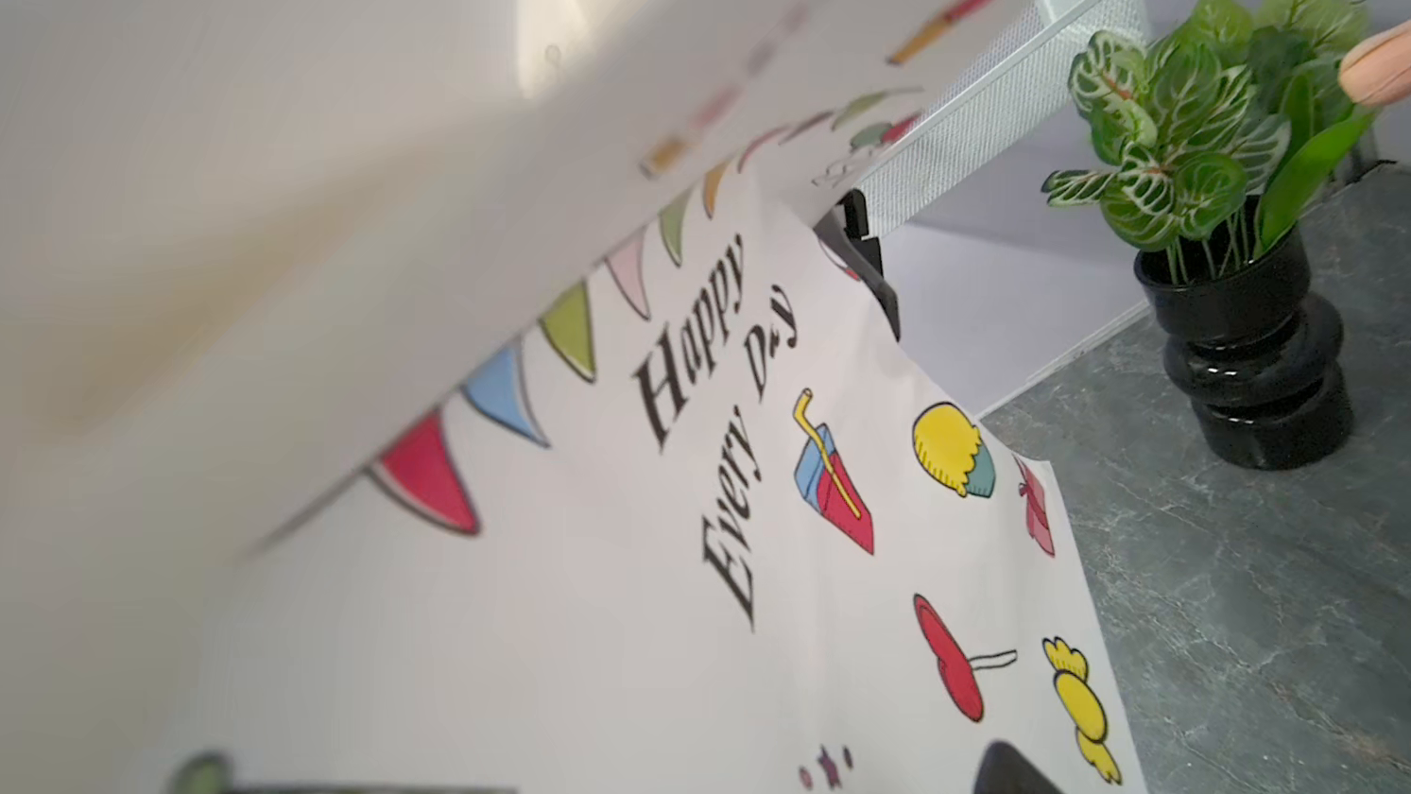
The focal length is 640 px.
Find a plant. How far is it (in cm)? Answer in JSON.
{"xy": [1219, 113], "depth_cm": 37.2}
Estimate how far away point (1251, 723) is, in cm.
39.8
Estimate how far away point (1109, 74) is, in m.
0.422
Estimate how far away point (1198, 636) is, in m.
0.449
